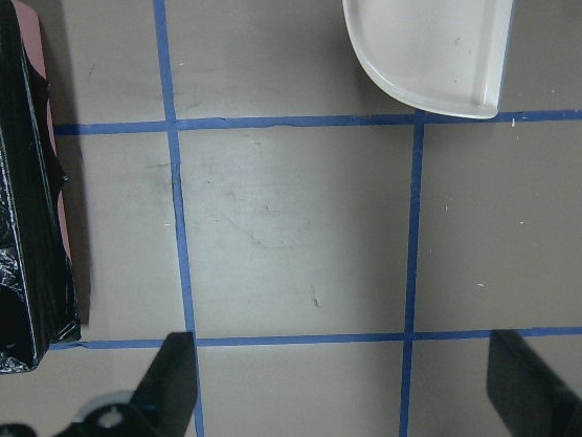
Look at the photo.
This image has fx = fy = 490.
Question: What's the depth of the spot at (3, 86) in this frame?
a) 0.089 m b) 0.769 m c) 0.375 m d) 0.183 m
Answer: c

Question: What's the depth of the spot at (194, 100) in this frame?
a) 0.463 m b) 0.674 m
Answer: a

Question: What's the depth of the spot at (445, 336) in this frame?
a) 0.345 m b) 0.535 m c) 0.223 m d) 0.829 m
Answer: b

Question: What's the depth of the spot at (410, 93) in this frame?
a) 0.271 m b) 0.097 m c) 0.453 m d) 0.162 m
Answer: c

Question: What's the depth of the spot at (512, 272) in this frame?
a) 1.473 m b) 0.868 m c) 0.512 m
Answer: c

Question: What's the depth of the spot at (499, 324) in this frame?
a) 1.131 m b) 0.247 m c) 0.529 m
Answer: c

